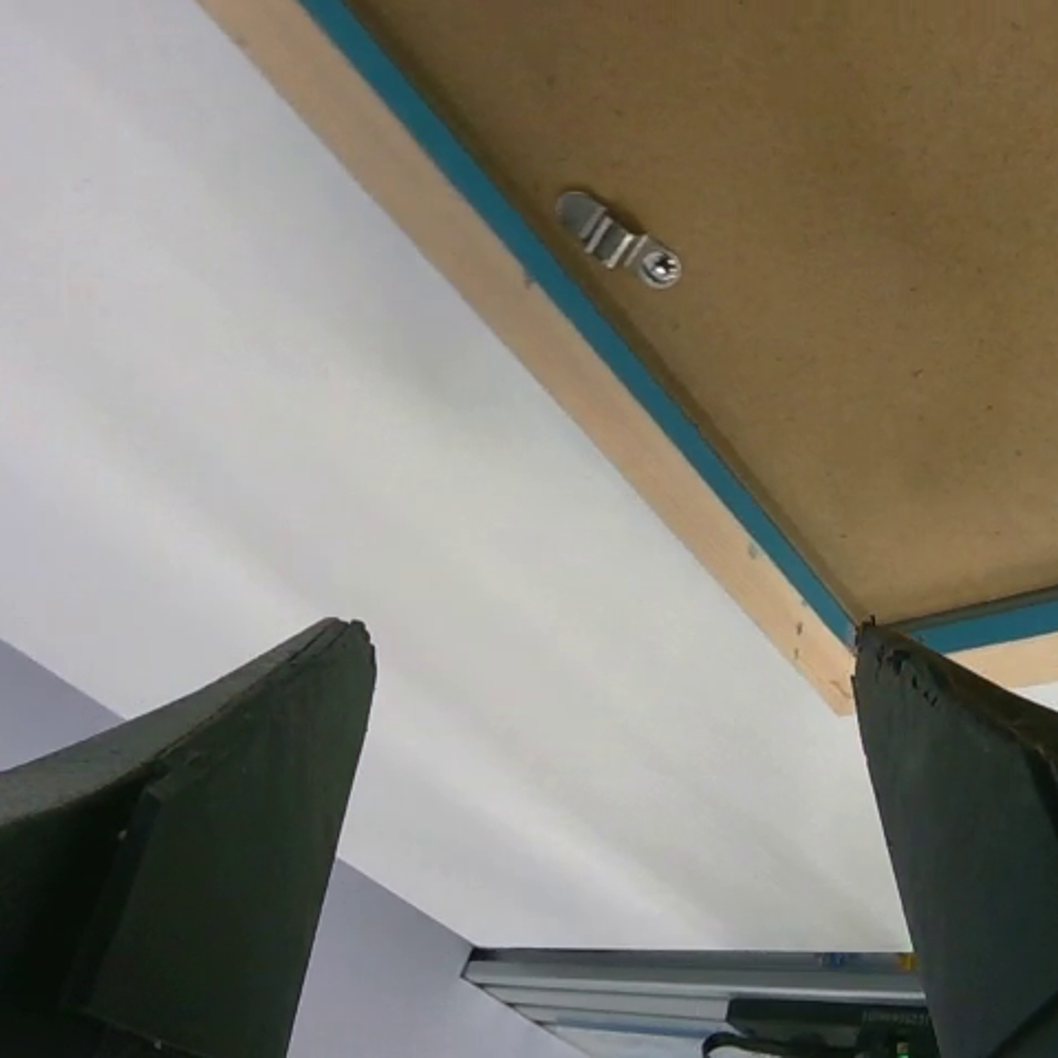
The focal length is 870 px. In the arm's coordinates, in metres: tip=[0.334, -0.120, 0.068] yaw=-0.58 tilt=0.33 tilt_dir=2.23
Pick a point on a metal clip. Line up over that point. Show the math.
Metal clip: pixel (620, 247)
Going straight down, the gripper lands at: (664, 514)
Gap right in the picture ~ -0.011 m
Gap up in the picture ~ 0.053 m
Picture right, in the arm's axes = (cos(yaw), sin(yaw)) = (cos(-0.58), sin(-0.58)) = (0.836, -0.548)
Picture up, in the arm's axes = (-sin(yaw), cos(yaw)) = (0.548, 0.836)
Move = gap right * picture right + gap up * picture up = -0.011 * (0.836, -0.548) + 0.053 * (0.548, 0.836) = (0.020, 0.050) m
Target = tip + move = (0.334, -0.120) + (0.020, 0.050) = (0.354, -0.070) m
Distance to move = sqrt(0.020**2 + 0.050**2) = 0.054 m
Lined up already (within 0.02 m)? 0.054 >= 0.02, so no
